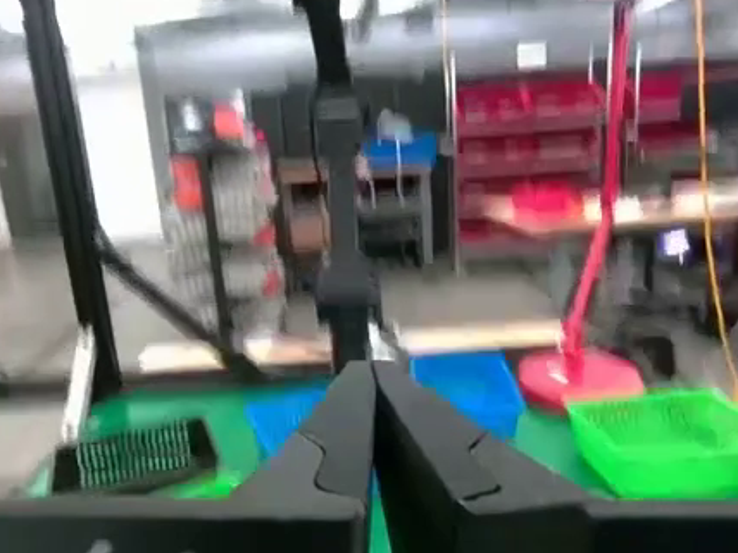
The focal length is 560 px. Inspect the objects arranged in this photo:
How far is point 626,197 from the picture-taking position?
2832mm

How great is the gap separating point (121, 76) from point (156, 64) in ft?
1.106

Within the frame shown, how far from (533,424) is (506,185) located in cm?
376.8

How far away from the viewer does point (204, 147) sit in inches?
104.59

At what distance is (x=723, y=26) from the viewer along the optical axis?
4457 mm

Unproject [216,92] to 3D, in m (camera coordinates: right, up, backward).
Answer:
(-1.313, 1.576, -4.695)

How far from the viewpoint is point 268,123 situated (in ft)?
14.817

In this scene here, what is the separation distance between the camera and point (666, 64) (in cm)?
407.3

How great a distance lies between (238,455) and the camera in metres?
0.599

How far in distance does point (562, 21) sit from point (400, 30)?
1208 mm

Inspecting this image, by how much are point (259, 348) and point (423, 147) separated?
3711 millimetres

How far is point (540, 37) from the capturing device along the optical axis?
436.6 centimetres

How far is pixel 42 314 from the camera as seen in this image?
3.997m

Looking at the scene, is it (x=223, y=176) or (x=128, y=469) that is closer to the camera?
(x=128, y=469)

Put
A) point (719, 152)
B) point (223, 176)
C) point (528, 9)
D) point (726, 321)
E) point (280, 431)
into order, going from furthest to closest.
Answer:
1. point (528, 9)
2. point (719, 152)
3. point (726, 321)
4. point (223, 176)
5. point (280, 431)

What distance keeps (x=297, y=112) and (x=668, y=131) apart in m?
2.682

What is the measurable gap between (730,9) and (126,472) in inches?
210.22

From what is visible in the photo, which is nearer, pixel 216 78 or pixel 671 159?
pixel 671 159

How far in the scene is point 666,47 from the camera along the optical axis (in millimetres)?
4272

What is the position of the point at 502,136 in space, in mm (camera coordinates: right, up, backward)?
(948, 1005, -4160)

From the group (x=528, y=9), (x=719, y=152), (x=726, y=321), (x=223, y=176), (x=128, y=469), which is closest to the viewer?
(x=128, y=469)

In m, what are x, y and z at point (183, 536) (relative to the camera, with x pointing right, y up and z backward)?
(-0.012, -0.016, -0.034)

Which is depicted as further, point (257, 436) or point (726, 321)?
point (726, 321)
